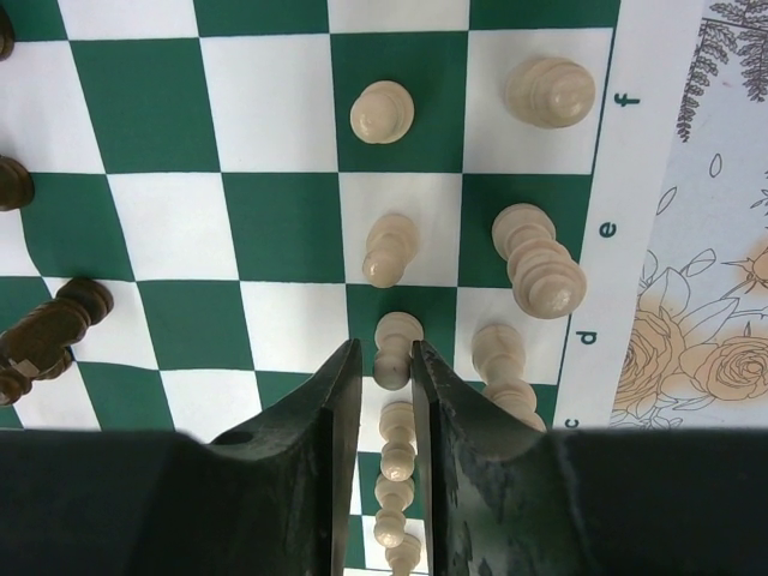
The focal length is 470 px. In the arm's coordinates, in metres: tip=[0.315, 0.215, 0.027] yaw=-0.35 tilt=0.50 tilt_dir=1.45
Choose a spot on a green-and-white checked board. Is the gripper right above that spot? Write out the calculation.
Green-and-white checked board: pixel (207, 183)
Where the gripper would land: (383, 354)
Gap right in the picture ≈ -0.056 m
Gap up in the picture ≈ 0.052 m
Picture right, in the arm's axes = (cos(yaw), sin(yaw)) = (cos(-0.35), sin(-0.35)) = (0.939, -0.343)
Picture up, in the arm's axes = (-sin(yaw), cos(yaw)) = (0.343, 0.939)
Move = gap right × picture right + gap up × picture up = -0.056 × (0.939, -0.343) + 0.052 × (0.343, 0.939) = (-0.035, 0.068) m
New position = tip + move = (0.315, 0.215) + (-0.035, 0.068) = (0.280, 0.283) m
Length of the move = √((-0.035)² + 0.068²) = 0.076 m
Lined up (within 0.02 m)? 0.076 ≥ 0.02, so no
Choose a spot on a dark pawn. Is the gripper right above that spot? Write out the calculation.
Dark pawn: pixel (17, 189)
Where the gripper would land: (383, 354)
Gap right in the picture ≈ -0.118 m
Gap up in the picture ≈ 0.051 m
Picture right, in the arm's axes = (cos(yaw), sin(yaw)) = (cos(-0.35), sin(-0.35)) = (0.939, -0.343)
Picture up, in the arm's axes = (-sin(yaw), cos(yaw)) = (0.343, 0.939)
Move = gap right × picture right + gap up × picture up = -0.118 × (0.939, -0.343) + 0.051 × (0.343, 0.939) = (-0.093, 0.088) m
New position = tip + move = (0.315, 0.215) + (-0.093, 0.088) = (0.222, 0.303) m
Length of the move = √((-0.093)² + 0.088²) = 0.128 m
Lined up (within 0.02 m)? 0.128 ≥ 0.02, so no
